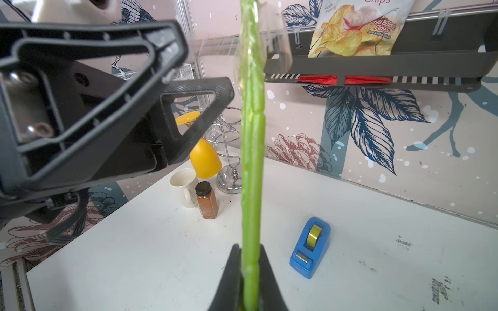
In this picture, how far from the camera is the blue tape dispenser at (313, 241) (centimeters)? 38.7 cm
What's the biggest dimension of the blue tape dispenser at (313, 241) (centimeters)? 12.2 cm
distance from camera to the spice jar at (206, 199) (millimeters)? 479 mm
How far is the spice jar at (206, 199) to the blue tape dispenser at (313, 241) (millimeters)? 284 mm
